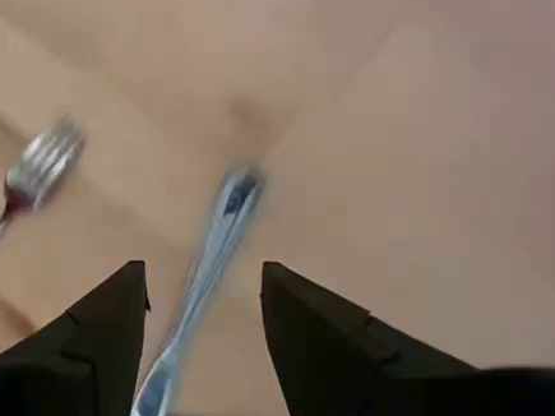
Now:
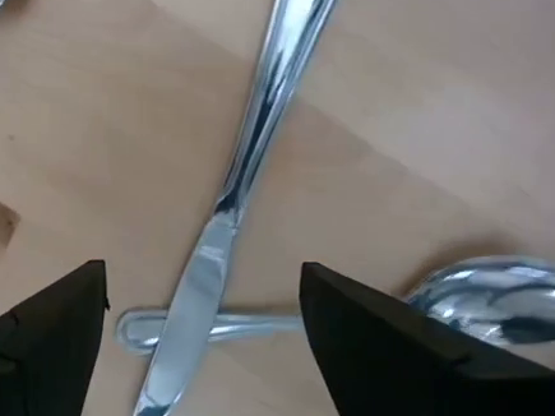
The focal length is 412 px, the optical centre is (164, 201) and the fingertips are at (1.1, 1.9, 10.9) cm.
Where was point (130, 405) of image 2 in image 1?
out of view
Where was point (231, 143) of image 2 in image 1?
[178, 301]
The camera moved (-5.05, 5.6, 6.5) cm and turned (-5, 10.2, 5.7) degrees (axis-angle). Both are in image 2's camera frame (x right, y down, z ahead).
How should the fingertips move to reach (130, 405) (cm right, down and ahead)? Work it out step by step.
Match in image 1: out of view, so can't triangulate
Depth ≈ 18.5 cm
Right of the camera = (x - centre x) * depth / focal length = (130 - 164) * 18.5 / 412 = -1.5 cm
Down from the camera = (y - centre y) * depth / focal length = (405 - 201) * 18.5 / 412 = 9.2 cm
Offset = (right, down, depth) - fingertips = (-1.5, 9.2, 18.5) - (1.1, 1.9, 10.9) = (-2.6, 7.3, 7.6) cm
Would closing now pinch that exact spot? no
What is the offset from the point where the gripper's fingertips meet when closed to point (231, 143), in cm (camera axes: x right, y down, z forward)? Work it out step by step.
Match in image 1: (178, 301)
Lens distortion: small
With the camera's turn undone = (178, 301) rotated by (5, -10.2, -5.7) degrees = (113, 266)
Parallax in y = 266 - 143 = 123 px
Pixels from centre = 266 - 201 = 65 px
Depth = (focal length * move down - pixels from centre * move ahead) / parallax = (412 * 5.6 - 65 * 6.5) / 123 = (2307.2 - 422.5) / 123 = 1884.7 / 123 = 15.3 cm
Right of the camera = (x - centre x) * depth / focal length = (231 - 164) * 15.3 / 412 = 2.5 cm
Down from the camera = (y - centre y) * depth / focal length = (143 - 201) * 15.3 / 412 = -2.2 cm
Offset = (right, down, depth) - fingertips = (2.5, -2.2, 15.3) - (1.1, 1.9, 10.9) = (1.4, -4.1, 4.4) cm
Would closing now pinch that exact spot? no
